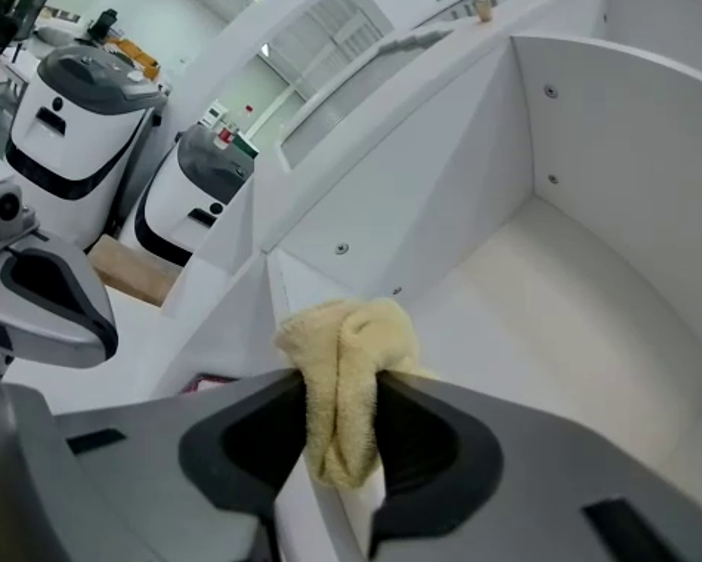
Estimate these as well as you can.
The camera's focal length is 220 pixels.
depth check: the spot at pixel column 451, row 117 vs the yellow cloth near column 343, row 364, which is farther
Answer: The spot at pixel column 451, row 117
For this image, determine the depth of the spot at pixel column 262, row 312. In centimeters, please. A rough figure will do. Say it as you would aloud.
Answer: Twenty-five centimetres
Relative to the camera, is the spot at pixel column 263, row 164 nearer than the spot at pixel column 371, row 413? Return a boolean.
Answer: False
